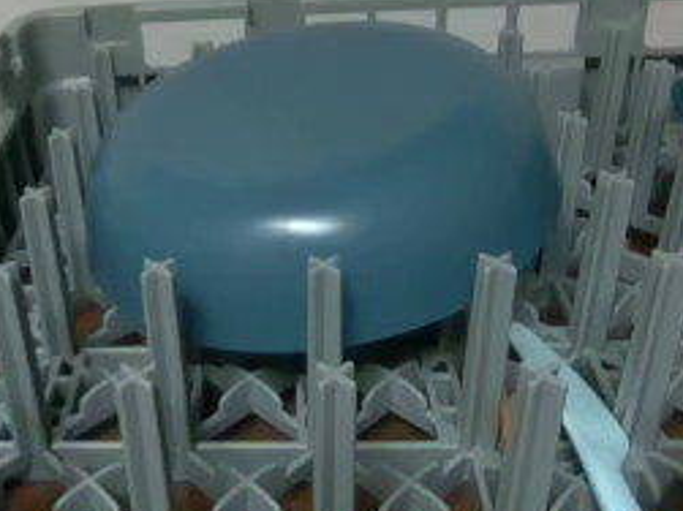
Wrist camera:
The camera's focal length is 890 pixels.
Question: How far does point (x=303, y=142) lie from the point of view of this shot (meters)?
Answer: 0.322

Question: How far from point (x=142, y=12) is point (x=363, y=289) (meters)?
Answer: 0.274

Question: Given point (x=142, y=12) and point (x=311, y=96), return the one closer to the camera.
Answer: point (x=311, y=96)

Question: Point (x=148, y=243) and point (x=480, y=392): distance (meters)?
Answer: 0.125

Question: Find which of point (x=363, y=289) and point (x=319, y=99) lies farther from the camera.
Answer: point (x=319, y=99)

